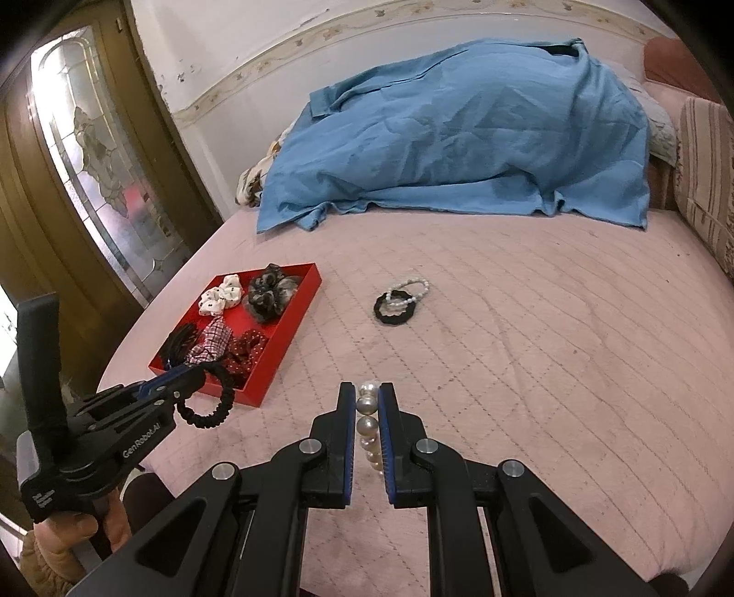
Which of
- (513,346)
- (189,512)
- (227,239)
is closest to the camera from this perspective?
(189,512)

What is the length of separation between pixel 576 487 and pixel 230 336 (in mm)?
432

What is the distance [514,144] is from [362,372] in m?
0.504

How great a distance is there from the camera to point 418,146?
0.497m

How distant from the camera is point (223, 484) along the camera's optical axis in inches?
2.32

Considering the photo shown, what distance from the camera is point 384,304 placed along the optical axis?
1.237 feet

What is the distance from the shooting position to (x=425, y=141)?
485 millimetres

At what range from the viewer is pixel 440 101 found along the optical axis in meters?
0.440

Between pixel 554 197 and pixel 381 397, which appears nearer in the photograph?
pixel 381 397

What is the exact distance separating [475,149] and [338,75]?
1.956ft

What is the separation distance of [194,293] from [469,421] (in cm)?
62.1

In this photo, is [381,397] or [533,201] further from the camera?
[533,201]

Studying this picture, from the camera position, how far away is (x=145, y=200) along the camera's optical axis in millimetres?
835

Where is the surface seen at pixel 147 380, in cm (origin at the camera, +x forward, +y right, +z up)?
(40.1, -39.6, -11.4)

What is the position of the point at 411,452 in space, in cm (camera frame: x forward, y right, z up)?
(7.8, 1.5, -4.1)

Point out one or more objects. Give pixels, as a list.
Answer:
- pearl bracelet (367, 425)
- glass door (101, 160)

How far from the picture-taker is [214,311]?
435 mm

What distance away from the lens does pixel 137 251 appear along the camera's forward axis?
0.852 m
